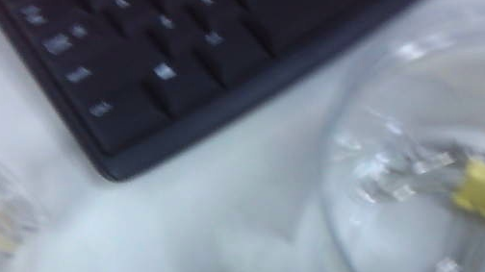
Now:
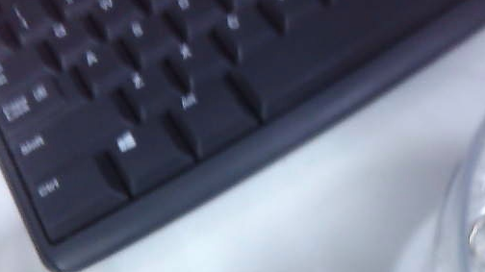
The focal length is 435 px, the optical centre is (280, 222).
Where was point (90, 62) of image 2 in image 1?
[123, 6]
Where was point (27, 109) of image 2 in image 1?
[70, 44]
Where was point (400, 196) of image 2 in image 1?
[379, 116]
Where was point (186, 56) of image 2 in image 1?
[207, 1]
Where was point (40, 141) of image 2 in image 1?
[86, 71]
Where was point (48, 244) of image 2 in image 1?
[104, 156]
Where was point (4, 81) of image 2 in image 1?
[42, 20]
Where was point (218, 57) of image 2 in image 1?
[233, 4]
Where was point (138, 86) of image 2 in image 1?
[169, 26]
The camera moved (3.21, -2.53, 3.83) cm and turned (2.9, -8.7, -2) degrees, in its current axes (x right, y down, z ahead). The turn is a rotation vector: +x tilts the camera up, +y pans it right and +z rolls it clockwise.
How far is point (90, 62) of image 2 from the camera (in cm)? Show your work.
Same point in image 1: (123, 6)
Lens distortion: small
Corrected for the turn = (123, 6) rotated by (-2.9, 8.7, 2) degrees = (204, 37)
Disparity in x = 204 - 90 = 114 px
Pixels from centre = 204 - 280 = -76 px
Depth = (focal length * move right - pixels from centre * move ahead) / disparity = (435 * 3.21 - (-76) * 3.83) / 114 = (1396.35 - (-291.08)) / 114 = 1687.43 / 114 = 14.8 cm
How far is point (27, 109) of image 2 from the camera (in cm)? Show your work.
Same point in image 1: (70, 44)
Lens distortion: small
Corrected for the turn = (70, 44) rotated by (-2.9, 8.7, 2) degrees = (155, 73)
Disparity in x = 155 - 27 = 128 px
Pixels from centre = 155 - 280 = -125 px
Depth = (focal length * move right - pixels from centre * move ahead) / disparity = (435 * 3.21 - (-125) * 3.83) / 128 = (1396.35 - (-478.75)) / 128 = 1875.1 / 128 = 14.6 cm
